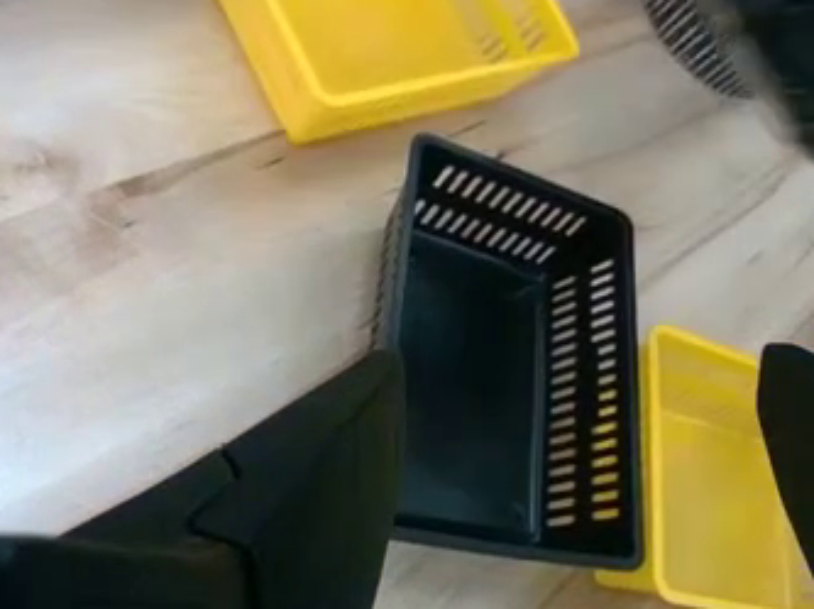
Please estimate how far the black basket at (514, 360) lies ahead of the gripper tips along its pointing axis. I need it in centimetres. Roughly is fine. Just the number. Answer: 23
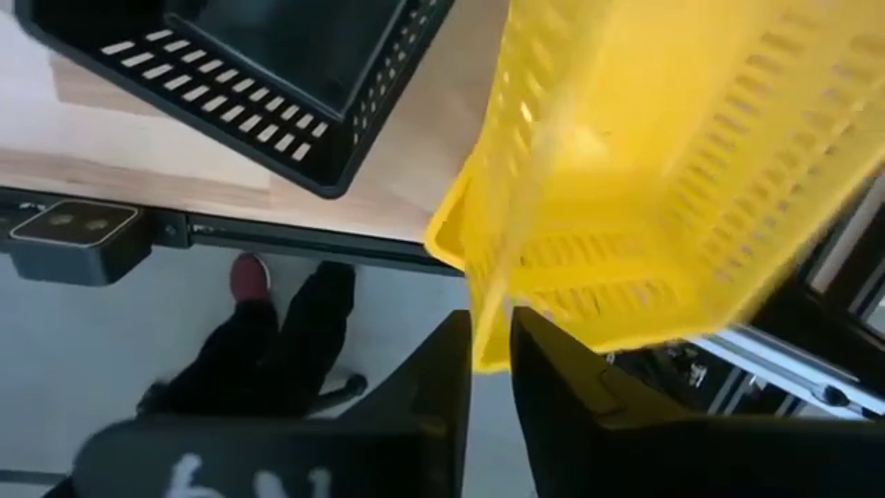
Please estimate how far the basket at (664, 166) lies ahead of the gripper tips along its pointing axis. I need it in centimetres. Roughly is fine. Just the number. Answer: 12
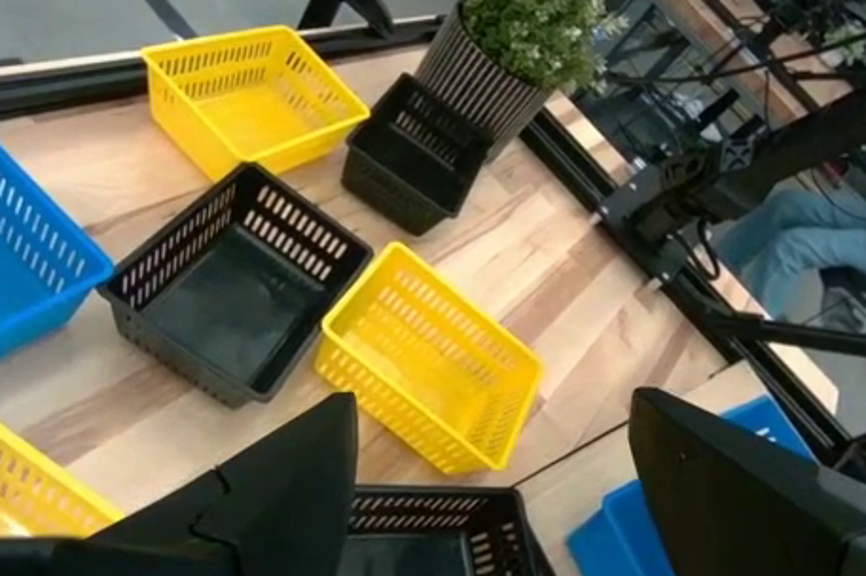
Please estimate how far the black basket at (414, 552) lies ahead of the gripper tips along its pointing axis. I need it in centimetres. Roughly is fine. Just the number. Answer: 22
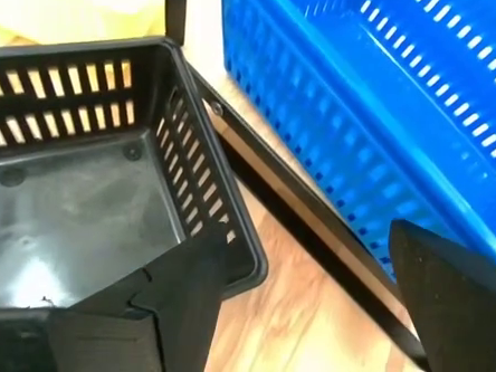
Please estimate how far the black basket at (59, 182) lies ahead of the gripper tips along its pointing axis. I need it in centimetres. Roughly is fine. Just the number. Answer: 6
